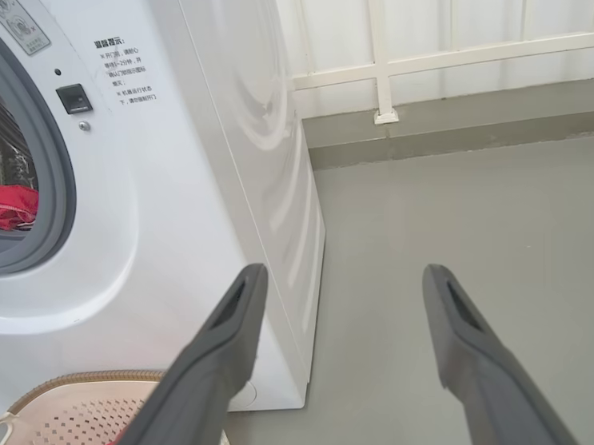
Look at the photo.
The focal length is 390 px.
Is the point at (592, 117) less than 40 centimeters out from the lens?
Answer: No.
